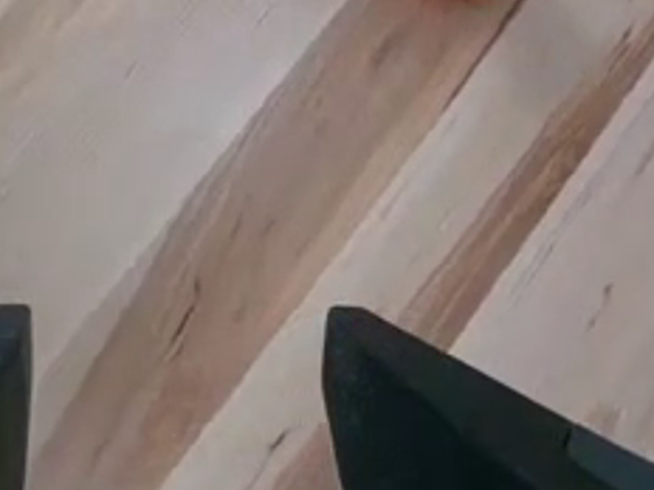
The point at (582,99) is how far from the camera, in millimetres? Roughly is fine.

Approx. 307mm

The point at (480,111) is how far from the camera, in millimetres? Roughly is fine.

Approx. 292mm

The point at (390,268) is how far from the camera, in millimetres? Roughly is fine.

Approx. 278mm

